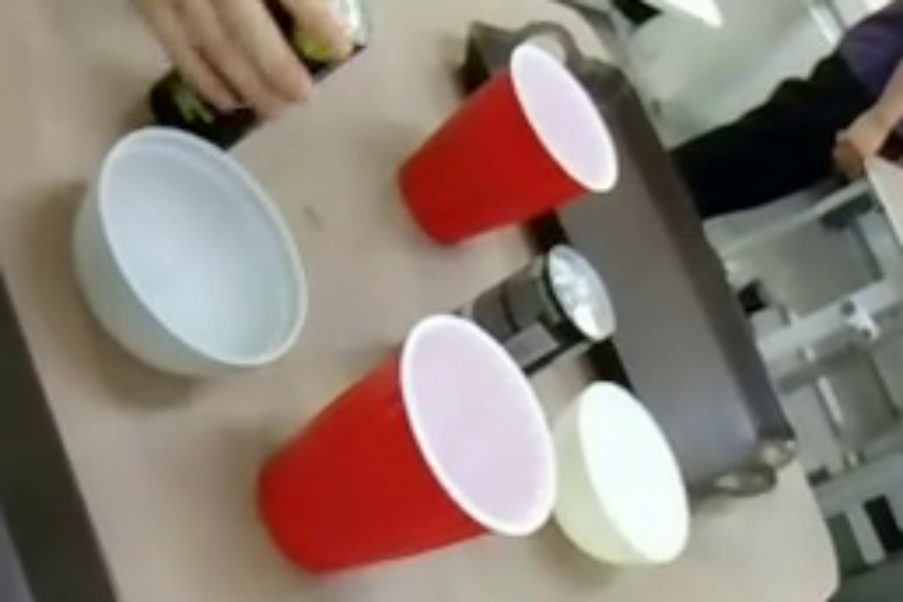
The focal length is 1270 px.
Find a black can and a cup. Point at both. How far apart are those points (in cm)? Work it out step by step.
Black can: pixel (551, 313), depth ≈ 61.2 cm
Cup: pixel (432, 456), depth ≈ 49.8 cm
Difference across the image ≈ 9.5 cm
Depth difference = 61.2 - 49.8 = 11.4 cm
Straight-line distance = √(difference across the image² + depth difference²) = √(9.5² + 11.4²) = 14.8 cm
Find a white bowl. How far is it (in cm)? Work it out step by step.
Location: (183, 253)
Edge pixels: (98, 173), (281, 356)
Size in the image = √((281 - 98)² + (356 - 173)²) = 259 px
Physical size ≈ 11.1 cm
Distance = focal length × physical size / size in the image = 1270 × 11.1 / 259 = 54.4 cm
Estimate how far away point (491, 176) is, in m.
0.733
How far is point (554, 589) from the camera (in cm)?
72.7
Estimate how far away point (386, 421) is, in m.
0.492
